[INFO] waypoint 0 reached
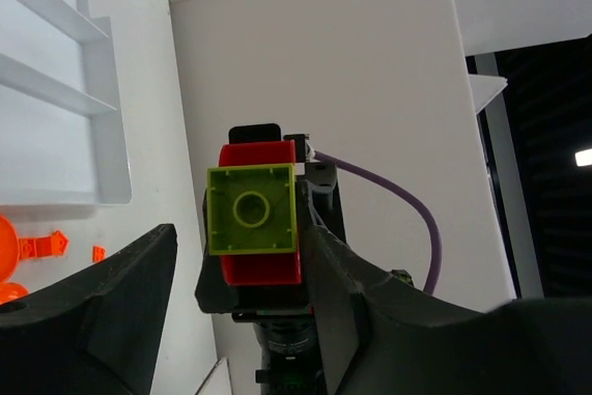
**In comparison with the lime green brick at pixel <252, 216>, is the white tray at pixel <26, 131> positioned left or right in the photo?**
left

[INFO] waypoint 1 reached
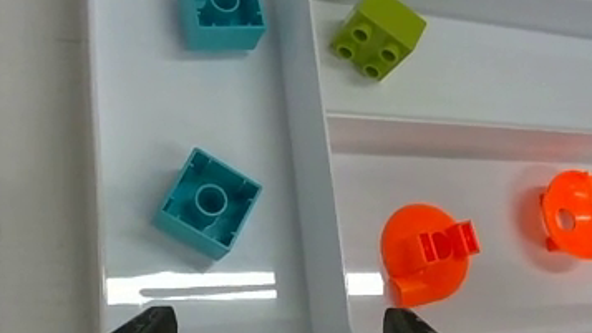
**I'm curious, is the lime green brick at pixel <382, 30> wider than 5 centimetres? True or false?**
false

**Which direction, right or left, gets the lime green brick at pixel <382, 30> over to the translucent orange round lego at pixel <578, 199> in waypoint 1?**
right

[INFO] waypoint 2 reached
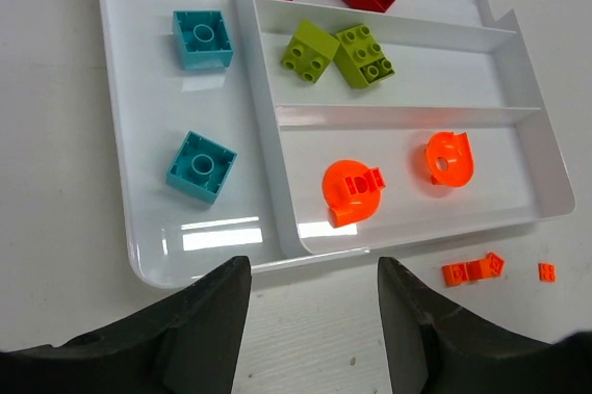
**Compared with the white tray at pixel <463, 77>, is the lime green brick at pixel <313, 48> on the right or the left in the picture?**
left

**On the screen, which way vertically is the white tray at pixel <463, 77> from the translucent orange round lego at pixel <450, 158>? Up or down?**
up

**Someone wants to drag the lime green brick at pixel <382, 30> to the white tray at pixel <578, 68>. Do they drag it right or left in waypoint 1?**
right

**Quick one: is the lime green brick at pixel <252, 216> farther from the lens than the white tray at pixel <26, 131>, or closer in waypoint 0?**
closer

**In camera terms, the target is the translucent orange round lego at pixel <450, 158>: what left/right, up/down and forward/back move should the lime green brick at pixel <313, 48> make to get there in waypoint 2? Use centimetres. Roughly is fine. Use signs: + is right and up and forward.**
[11, -7, 5]

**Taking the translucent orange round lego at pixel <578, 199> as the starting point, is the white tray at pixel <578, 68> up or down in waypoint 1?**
up

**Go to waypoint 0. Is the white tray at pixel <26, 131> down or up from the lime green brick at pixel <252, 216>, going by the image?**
up

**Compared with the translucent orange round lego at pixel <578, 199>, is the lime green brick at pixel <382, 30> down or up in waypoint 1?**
up

